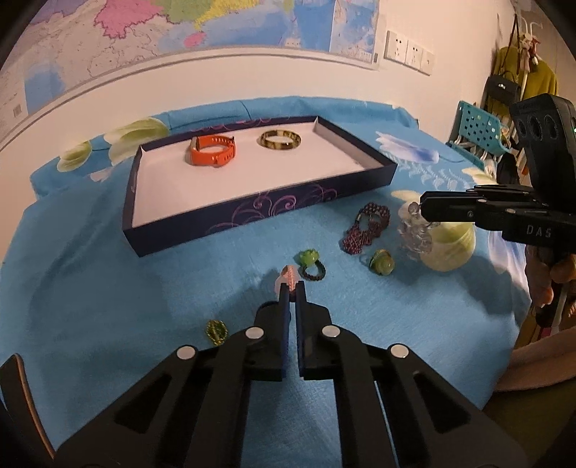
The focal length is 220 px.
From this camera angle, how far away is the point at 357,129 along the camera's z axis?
0.394 meters

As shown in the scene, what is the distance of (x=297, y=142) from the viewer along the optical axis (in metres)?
0.304

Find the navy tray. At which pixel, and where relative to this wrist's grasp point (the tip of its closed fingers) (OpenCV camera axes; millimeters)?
[259,210], offset (-26, -53, 57)

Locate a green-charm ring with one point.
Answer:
(311, 264)

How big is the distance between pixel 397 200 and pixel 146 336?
0.915ft

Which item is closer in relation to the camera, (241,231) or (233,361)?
(233,361)

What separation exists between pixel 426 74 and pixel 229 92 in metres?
0.631

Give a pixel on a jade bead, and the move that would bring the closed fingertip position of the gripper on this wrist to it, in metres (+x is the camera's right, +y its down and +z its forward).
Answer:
(381, 262), offset (0.073, -0.010, 0.033)

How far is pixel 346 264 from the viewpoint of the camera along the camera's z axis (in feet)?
0.562

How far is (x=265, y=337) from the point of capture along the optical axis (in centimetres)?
7.7

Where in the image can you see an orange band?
(212, 154)

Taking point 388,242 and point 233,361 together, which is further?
point 388,242

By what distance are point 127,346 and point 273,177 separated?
219mm

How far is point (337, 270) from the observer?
0.166 meters

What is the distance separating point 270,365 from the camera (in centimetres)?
6.6

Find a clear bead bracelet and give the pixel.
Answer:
[414,233]

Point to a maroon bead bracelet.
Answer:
(367, 228)

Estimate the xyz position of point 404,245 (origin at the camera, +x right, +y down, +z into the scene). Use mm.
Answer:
(98, 12, 172)

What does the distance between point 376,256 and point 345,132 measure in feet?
0.741

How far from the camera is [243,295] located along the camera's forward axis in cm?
14.4

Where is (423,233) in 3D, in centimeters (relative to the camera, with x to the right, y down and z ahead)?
(10.7, 0.1, 15.4)

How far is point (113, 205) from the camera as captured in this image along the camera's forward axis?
0.191 metres

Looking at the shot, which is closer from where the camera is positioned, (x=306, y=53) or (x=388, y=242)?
(x=388, y=242)
